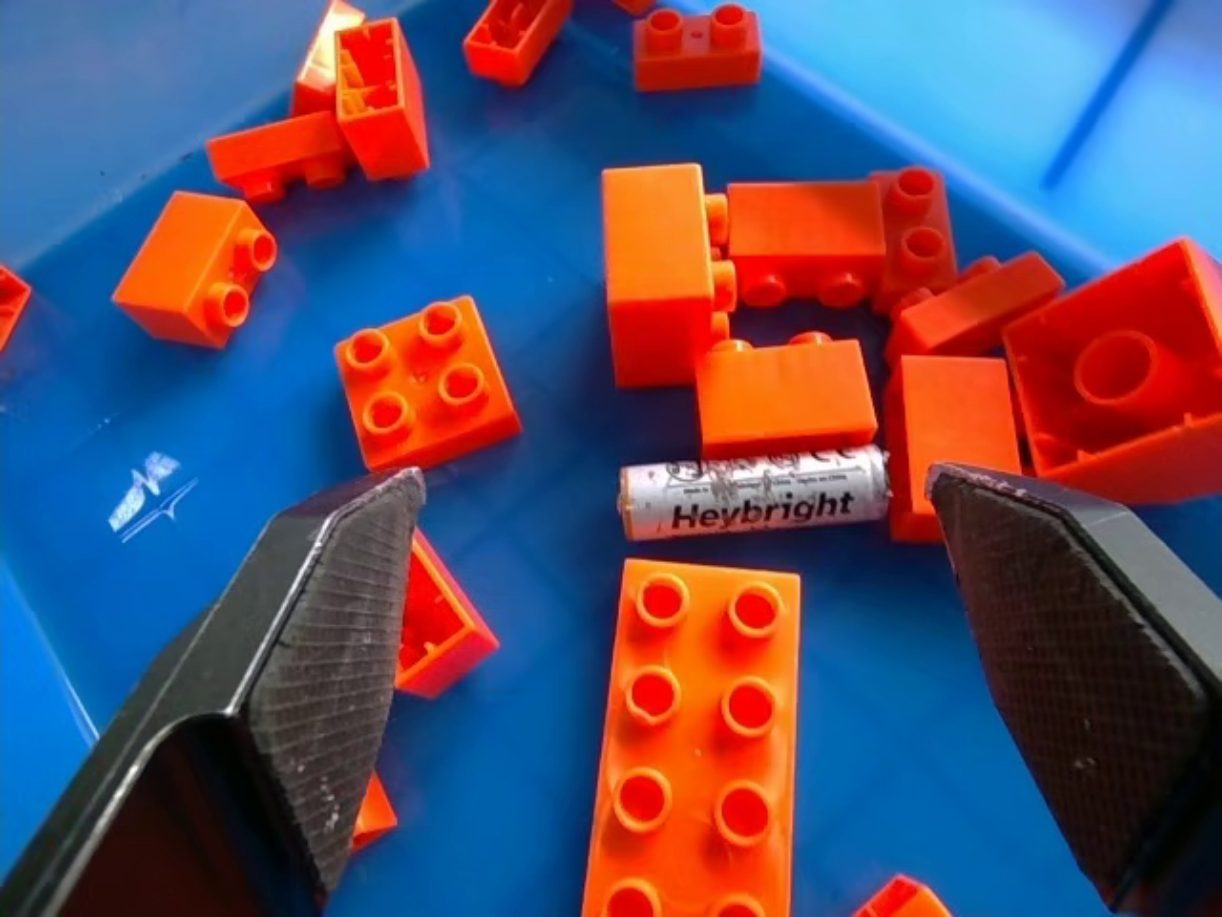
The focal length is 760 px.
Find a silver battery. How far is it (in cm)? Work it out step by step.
Location: (755, 493)
Edge pixels: (619, 505), (887, 482)
Size in the image = sqrt((887 - 619)^2 + (505 - 482)^2) = 269 px
True size: about 4.9 cm
Distance = focal length * true size / size in the image = 760 * 4.9 / 269 = 13.8 cm
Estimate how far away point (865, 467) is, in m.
0.14
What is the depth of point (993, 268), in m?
0.15
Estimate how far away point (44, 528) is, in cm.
16.0
